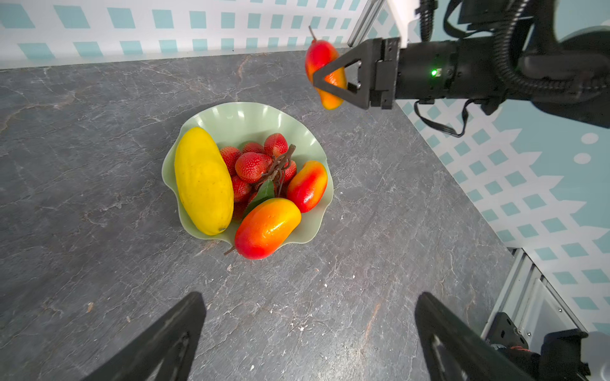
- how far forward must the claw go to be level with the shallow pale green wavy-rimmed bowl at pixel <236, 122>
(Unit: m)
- Roughly 0.284 m.
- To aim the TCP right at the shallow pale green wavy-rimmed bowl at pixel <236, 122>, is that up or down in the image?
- I'd say up.
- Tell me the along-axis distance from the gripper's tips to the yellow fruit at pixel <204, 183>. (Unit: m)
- Approximately 0.142 m.
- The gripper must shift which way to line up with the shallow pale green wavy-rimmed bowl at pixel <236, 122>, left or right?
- Left, no doubt.
